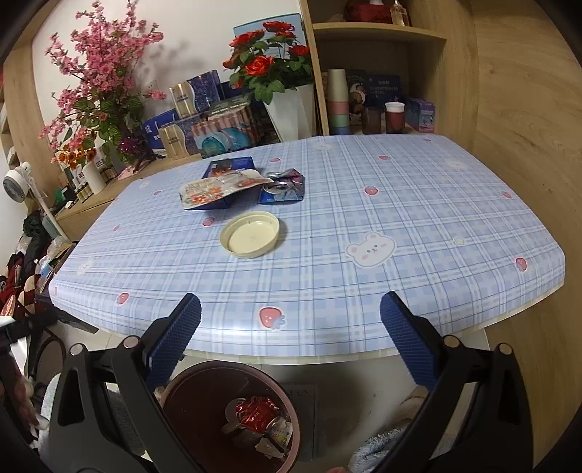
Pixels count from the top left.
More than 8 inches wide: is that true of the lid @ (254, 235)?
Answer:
no
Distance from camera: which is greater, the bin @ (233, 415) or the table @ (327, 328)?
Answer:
That would be the bin.
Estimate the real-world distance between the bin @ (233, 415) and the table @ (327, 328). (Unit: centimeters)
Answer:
~43.6 centimeters
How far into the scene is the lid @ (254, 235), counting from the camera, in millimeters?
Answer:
Maybe 335 millimeters.
